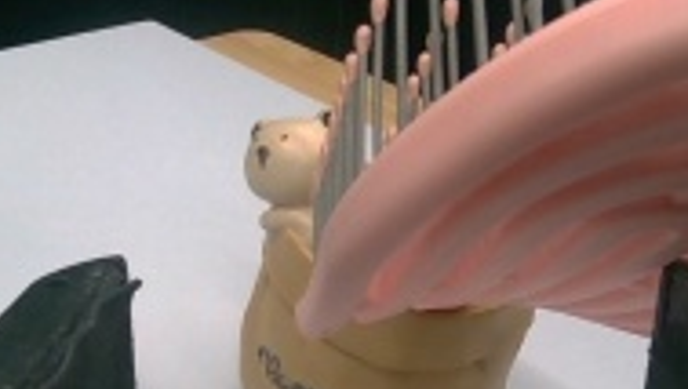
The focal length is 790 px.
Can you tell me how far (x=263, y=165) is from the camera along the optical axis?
20.8cm

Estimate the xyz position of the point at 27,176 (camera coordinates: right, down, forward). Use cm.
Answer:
(-15.0, -0.8, 37.2)

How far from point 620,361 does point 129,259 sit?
199 mm

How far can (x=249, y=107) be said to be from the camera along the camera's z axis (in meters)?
0.47

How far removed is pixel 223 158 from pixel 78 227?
0.306 ft

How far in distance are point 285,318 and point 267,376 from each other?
26mm

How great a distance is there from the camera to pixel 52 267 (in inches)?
12.33

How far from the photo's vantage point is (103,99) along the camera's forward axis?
455mm

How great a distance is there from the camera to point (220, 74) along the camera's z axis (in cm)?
50.6

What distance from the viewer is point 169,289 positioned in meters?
0.31

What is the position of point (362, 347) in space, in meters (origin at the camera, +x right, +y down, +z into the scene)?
(0.004, 0.038, 0.195)

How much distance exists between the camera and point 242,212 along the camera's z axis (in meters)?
0.37

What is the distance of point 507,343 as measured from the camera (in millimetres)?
207

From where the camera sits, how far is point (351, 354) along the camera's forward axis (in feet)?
0.65

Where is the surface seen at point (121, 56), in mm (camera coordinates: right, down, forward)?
(-142, -88, 511)
